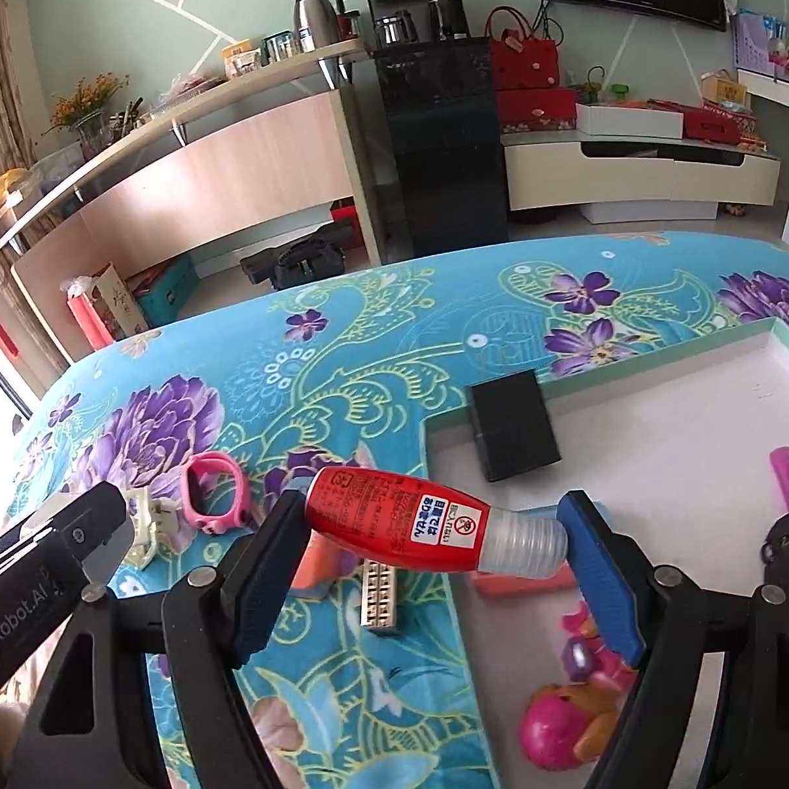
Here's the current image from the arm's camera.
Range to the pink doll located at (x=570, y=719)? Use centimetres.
The pink doll located at (x=570, y=719) sits 10.1 centimetres from the camera.
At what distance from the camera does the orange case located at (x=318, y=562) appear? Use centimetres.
Along the camera's viewing axis, the orange case located at (x=318, y=562) is 18.7 centimetres out.
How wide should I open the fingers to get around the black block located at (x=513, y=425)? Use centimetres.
The black block located at (x=513, y=425) is approximately 4.0 centimetres in width.
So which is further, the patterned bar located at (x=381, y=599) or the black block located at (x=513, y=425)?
Seen from the camera, of the patterned bar located at (x=381, y=599) and the black block located at (x=513, y=425) the further one is the black block.
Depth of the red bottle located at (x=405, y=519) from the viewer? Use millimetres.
The red bottle located at (x=405, y=519) lies at roughly 103 millimetres from the camera.
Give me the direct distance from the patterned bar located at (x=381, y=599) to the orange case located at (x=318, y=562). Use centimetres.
The real-world distance between the patterned bar located at (x=381, y=599) and the orange case located at (x=318, y=562) is approximately 4.0 centimetres.
